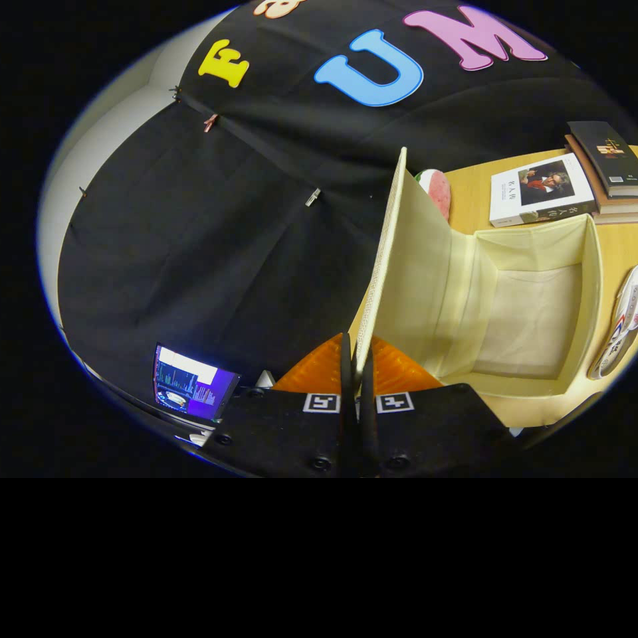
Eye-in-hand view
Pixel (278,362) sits 91 centimeters from the camera.
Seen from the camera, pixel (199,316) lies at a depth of 81 centimeters.
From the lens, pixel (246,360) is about 86 centimeters away.
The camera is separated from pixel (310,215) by 109 centimeters.
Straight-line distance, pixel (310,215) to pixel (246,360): 89 centimeters.
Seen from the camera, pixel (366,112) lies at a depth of 66 centimeters.
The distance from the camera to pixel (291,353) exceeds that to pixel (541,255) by 72 centimeters.
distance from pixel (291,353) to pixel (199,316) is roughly 49 centimeters
